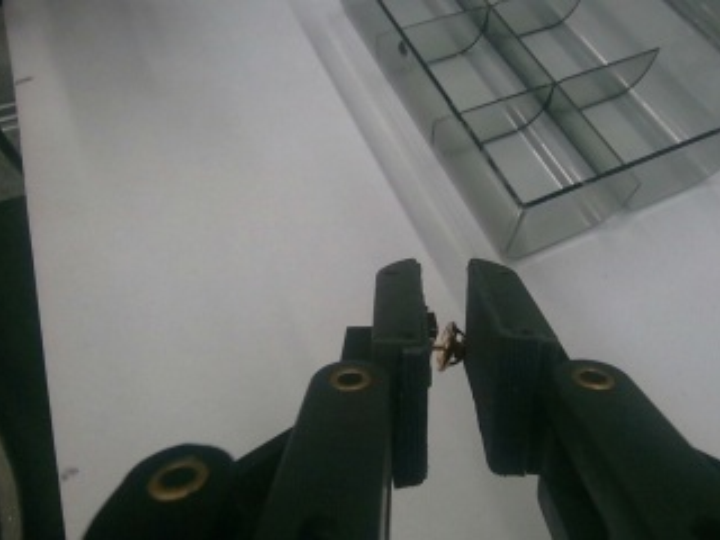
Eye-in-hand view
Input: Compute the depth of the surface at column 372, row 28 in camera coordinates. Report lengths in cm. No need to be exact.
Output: 26 cm
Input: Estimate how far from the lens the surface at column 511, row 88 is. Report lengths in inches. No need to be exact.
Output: 10 in
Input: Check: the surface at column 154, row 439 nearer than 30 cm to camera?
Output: yes
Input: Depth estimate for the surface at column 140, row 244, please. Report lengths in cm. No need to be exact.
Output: 21 cm
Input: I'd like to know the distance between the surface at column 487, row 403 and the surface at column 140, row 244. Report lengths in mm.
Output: 174 mm
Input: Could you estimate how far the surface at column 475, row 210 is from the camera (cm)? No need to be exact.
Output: 20 cm
